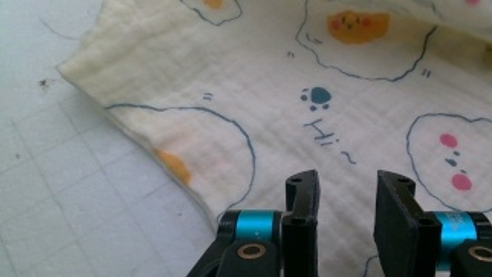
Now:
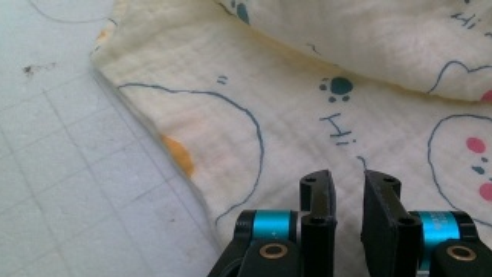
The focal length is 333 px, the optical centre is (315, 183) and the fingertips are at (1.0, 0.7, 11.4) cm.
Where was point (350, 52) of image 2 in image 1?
[328, 64]
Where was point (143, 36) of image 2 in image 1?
[122, 49]
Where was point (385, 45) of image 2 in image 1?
[361, 54]
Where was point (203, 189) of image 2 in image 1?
[201, 192]
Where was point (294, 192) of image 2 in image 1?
[282, 191]
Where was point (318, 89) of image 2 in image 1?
[299, 100]
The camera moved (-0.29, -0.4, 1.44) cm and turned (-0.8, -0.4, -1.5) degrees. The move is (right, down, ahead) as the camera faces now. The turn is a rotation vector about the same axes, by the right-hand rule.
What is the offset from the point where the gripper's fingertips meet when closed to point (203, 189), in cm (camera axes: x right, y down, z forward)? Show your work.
In image 1: (201, 192)
Lens distortion: small
With the camera's turn undone = (201, 192) rotated by (0.8, 0.4, 1.5) degrees = (203, 184)
Parallax in y = 184 - 189 = -5 px, too small to triangulate
Estimated depth ≈ 12.0 cm
Right of the camera = (x - centre x) × depth / focal length = (203 - 315) × 12.0 / 333 = -4.0 cm
Down from the camera = (y - centre y) × depth / focal length = (189 - 183) × 12.0 / 333 = 0.2 cm
Offset = (right, down, depth) - fingertips = (-4.0, 0.2, 12.0) - (1.0, 0.7, 11.4) = (-5.0, -0.5, 0.6) cm
Would closing now pinch that exact spot? maybe
